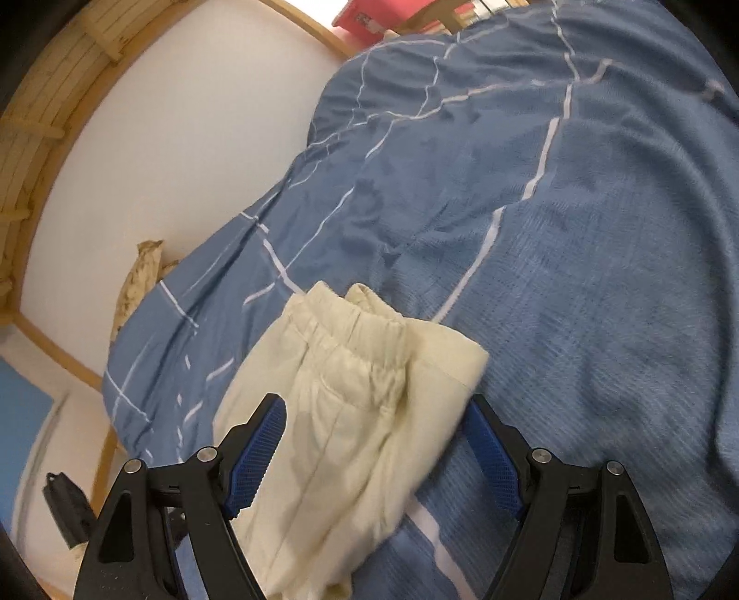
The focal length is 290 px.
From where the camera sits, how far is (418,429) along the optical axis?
104 mm

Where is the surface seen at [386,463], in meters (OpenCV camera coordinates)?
(0.005, 0.062, 0.110)

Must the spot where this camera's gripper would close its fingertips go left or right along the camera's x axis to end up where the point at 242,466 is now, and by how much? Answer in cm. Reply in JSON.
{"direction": "left", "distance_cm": 4.0}

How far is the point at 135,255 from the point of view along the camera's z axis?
81.0cm

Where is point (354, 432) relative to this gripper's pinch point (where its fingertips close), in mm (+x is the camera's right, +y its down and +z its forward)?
(-10, 14, -11)

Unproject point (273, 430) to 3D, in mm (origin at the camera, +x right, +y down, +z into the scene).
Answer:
(-39, 43, 98)

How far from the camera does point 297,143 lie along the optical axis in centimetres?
90.0

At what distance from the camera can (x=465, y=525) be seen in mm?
85

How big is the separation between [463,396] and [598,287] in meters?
0.07

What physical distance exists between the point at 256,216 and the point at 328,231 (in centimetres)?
54.1

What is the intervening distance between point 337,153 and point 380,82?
0.26 metres

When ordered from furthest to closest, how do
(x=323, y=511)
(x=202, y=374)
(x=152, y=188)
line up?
(x=152, y=188)
(x=202, y=374)
(x=323, y=511)

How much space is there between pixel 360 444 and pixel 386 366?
37mm

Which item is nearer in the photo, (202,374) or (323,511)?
(323,511)

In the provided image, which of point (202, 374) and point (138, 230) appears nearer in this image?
point (202, 374)

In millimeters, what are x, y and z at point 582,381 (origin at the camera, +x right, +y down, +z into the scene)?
(75, 23, 81)

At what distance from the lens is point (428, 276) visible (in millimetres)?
165

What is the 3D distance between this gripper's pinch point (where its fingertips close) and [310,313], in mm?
72

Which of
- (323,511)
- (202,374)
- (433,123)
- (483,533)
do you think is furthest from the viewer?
(202,374)

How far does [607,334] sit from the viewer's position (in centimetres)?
7.9

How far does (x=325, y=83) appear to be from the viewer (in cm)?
83.5

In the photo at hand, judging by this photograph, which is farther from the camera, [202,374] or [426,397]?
[202,374]

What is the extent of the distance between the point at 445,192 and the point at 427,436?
180mm

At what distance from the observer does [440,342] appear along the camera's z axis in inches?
4.47

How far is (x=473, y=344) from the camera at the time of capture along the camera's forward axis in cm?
10.7

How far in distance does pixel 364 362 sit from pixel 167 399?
0.68 metres

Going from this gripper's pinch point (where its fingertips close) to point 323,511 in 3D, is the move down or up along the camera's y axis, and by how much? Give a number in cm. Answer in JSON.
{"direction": "down", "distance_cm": 5.3}
